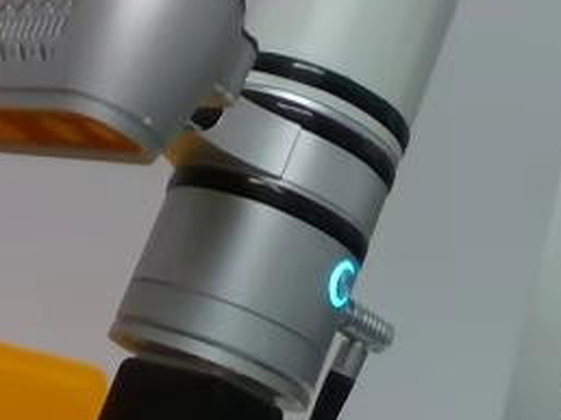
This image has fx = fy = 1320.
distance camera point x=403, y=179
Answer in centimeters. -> 84.4 centimeters
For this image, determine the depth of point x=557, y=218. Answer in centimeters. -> 265.0 centimeters
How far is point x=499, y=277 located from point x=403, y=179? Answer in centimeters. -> 8.8 centimeters
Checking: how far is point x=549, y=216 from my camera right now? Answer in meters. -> 0.830 meters
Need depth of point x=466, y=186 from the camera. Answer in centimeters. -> 83.9 centimeters
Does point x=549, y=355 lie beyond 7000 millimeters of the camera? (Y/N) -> N
